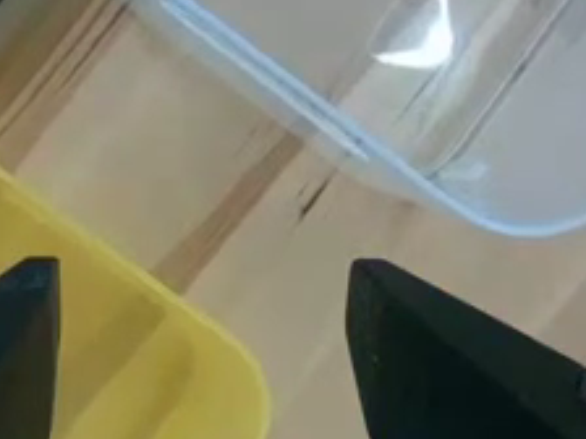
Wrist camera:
larger camera distance point (x=545, y=364) or point (x=77, y=56): point (x=77, y=56)
camera range to point (x=82, y=346): 9.4 inches
estimated depth of point (x=383, y=61): 9.9 inches
point (x=189, y=262) camera range: 9.6 inches
